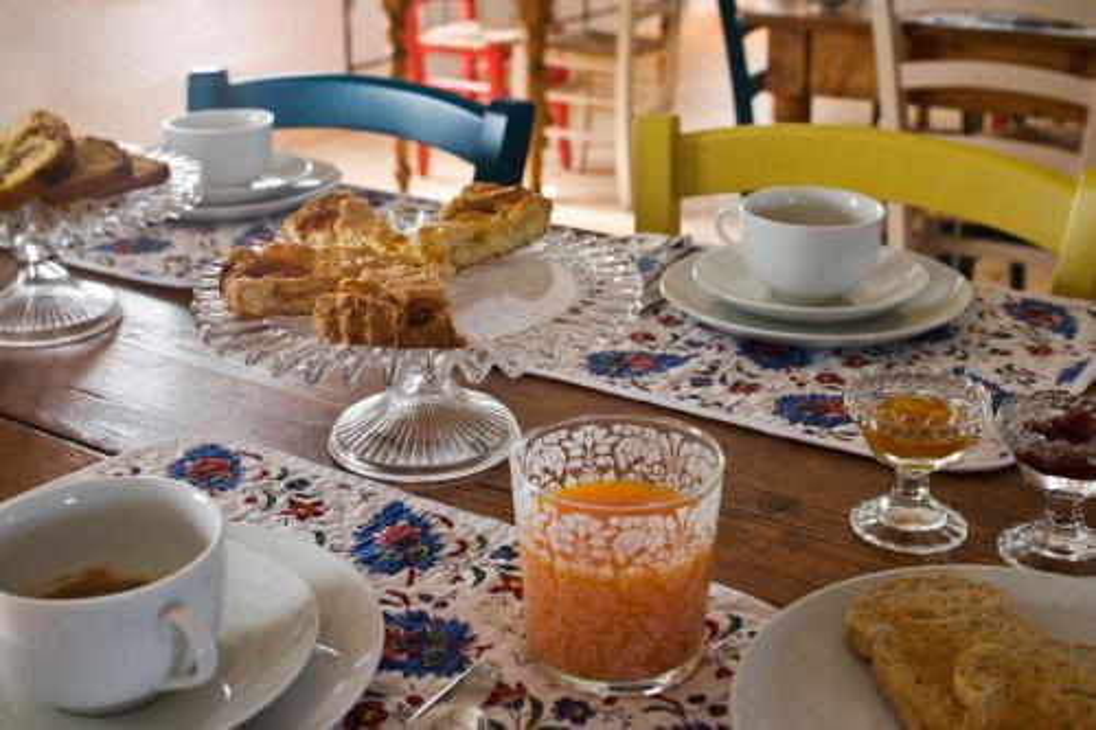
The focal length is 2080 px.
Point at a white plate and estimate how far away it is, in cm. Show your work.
Pixel: (827, 334)
Opposite edges: (667, 299), (963, 310)
Size in the image = sqrt((963 - 667)**2 + (310 - 299)**2) = 296 px
Physical size ~ 17.7 cm
Depth = focal length * physical size / size in the image = 2080 * 17.7 / 296 = 124.4 cm
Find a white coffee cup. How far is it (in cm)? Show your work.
Pixel: (807, 240)
Opposite edges: (717, 231), (880, 244)
Size in the image = sqrt((880 - 717)**2 + (244 - 231)**2) = 164 px
Physical size ~ 9.6 cm
Depth = focal length * physical size / size in the image = 2080 * 9.6 / 164 = 121.8 cm
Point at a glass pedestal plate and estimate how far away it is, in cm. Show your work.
Pixel: (426, 384)
Opposite edges: (220, 354), (636, 301)
Size in the image = sqrt((636 - 220)**2 + (354 - 301)**2) = 419 px
Physical size ~ 22.5 cm
Depth = focal length * physical size / size in the image = 2080 * 22.5 / 419 = 111.7 cm
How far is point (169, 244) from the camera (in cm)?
142.1
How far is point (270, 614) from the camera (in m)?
0.91
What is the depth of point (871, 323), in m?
1.23
